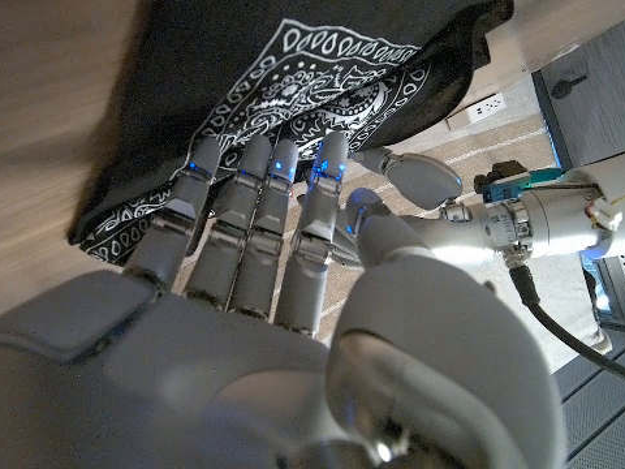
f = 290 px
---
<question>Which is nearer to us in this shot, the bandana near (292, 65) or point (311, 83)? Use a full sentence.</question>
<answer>Between the bandana near (292, 65) and point (311, 83), the one closer to the camera is the bandana near (292, 65).</answer>
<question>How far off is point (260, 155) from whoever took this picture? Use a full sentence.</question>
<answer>The estimated depth of point (260, 155) from the camera is 13.0 cm.</answer>
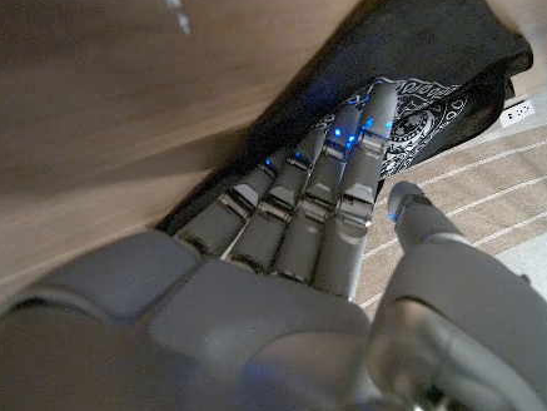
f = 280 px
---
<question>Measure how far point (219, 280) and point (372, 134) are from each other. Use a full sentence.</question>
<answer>The distance from point (219, 280) to point (372, 134) is 7.2 cm.</answer>
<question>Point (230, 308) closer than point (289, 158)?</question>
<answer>yes</answer>
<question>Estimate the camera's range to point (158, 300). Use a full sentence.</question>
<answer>The distance between the lens and point (158, 300) is 6.7 cm.</answer>
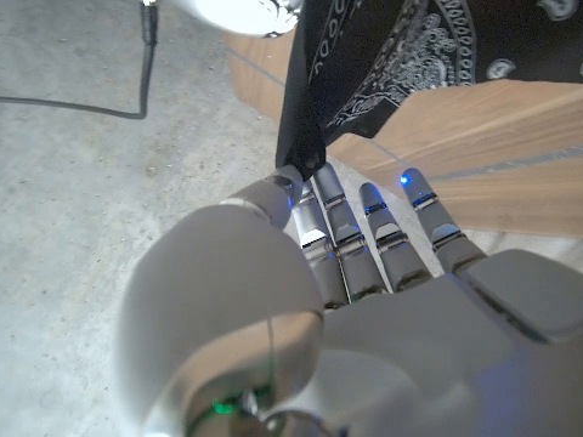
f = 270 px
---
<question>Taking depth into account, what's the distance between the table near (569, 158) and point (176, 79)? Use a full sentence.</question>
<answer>Measured point to point, the table near (569, 158) and point (176, 79) are 85.3 cm apart.</answer>
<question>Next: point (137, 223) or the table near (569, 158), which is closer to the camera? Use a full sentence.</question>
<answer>Of point (137, 223) and the table near (569, 158), the one in front from the camera's view is the table near (569, 158).</answer>
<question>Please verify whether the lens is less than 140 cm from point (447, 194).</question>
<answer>yes</answer>
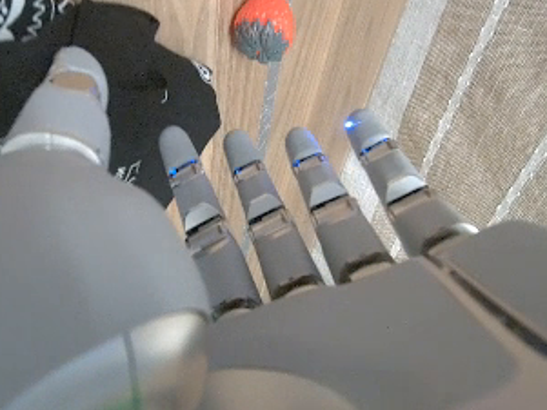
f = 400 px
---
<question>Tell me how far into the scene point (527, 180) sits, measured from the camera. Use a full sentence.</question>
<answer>Seen from the camera, point (527, 180) lies at a depth of 52.5 cm.</answer>
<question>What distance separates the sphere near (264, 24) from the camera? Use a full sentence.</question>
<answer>The sphere near (264, 24) is at a depth of 25.7 cm.</answer>
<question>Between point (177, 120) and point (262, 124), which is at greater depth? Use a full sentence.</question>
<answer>When point (177, 120) and point (262, 124) are compared by camera distance, the farther is point (262, 124).</answer>
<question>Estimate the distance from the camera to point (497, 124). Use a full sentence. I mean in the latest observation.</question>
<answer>In camera coordinates, point (497, 124) has a depth of 51.4 cm.</answer>
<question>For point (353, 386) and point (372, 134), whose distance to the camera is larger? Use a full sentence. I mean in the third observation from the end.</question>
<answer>Comparing point (372, 134) and point (353, 386), the more distant object is point (372, 134).</answer>
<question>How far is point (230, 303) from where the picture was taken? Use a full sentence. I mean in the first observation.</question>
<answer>Point (230, 303) lies at roughly 9.6 cm from the camera.</answer>
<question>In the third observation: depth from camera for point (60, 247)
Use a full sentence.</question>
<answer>Measured from the camera, point (60, 247) is 76.4 cm away.</answer>
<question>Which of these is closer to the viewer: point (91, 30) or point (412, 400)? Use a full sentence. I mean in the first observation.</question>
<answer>Out of point (91, 30) and point (412, 400), closest to the camera is point (412, 400).</answer>
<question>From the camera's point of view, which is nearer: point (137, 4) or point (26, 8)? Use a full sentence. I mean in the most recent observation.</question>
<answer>Of point (137, 4) and point (26, 8), the lower depth value goes to point (26, 8).</answer>
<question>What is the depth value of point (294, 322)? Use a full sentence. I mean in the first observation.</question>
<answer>The photo places point (294, 322) at a depth of 9.2 cm.</answer>
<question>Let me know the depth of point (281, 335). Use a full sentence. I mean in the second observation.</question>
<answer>The camera's distance to point (281, 335) comes out to 6.2 cm.</answer>
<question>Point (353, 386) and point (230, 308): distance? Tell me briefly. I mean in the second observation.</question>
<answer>Straight-line distance, point (353, 386) to point (230, 308): 3.0 cm.</answer>
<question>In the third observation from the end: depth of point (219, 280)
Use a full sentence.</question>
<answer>Measured from the camera, point (219, 280) is 7.0 cm away.</answer>
